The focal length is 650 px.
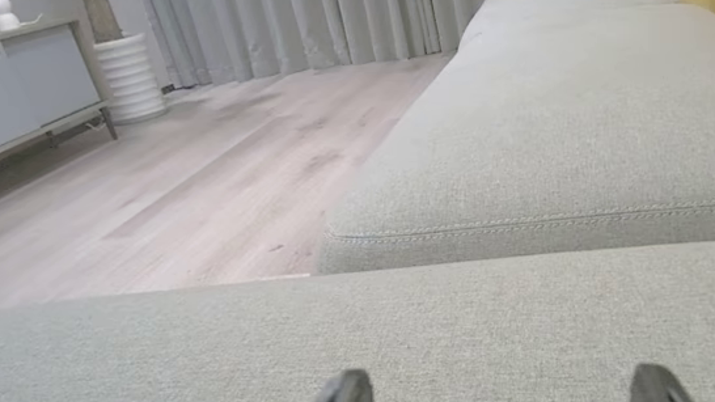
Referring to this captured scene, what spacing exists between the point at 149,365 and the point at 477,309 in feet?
0.58

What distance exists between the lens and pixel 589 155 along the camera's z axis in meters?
0.58

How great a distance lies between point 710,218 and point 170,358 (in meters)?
0.41

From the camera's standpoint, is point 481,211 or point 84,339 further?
point 481,211

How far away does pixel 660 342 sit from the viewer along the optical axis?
259 millimetres

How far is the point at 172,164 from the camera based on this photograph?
2.52 meters

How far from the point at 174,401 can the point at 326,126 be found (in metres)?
2.29

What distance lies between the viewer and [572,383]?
0.25 meters

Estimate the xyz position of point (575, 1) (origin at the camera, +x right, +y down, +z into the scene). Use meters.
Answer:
(0.505, -0.461, 1.545)

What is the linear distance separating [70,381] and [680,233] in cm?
44.0

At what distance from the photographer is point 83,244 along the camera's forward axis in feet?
6.19

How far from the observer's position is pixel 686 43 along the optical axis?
914 millimetres

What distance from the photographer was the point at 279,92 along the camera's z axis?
347.0 centimetres

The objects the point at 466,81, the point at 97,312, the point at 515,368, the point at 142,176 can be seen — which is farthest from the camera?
the point at 142,176

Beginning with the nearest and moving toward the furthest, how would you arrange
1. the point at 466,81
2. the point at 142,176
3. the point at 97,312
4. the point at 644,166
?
the point at 97,312
the point at 644,166
the point at 466,81
the point at 142,176

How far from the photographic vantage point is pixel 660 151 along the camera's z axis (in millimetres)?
556

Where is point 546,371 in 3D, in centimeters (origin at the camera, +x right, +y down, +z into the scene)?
(7.9, 7.1, 25.9)

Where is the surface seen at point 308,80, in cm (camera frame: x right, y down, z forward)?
(-22.9, -59.7, 362.4)

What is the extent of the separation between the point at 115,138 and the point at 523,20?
7.400 ft

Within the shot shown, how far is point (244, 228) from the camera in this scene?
5.635 feet

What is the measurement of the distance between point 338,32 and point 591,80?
313.7 cm

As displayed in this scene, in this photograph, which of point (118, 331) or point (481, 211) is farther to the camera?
point (481, 211)

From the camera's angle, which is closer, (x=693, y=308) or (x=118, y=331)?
(x=693, y=308)
